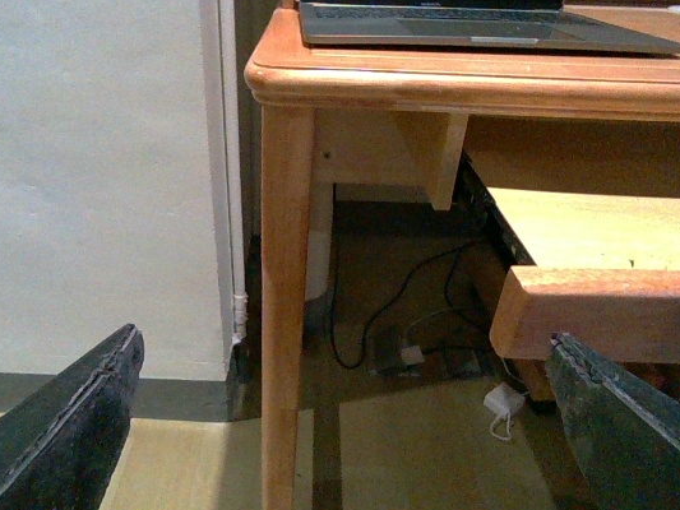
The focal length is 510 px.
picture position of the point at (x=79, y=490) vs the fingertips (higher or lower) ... lower
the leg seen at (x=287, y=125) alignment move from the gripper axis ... left 1.6 centimeters and down 3.9 centimeters
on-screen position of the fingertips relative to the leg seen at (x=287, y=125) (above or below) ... below
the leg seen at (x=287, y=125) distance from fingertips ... 27.4 centimeters
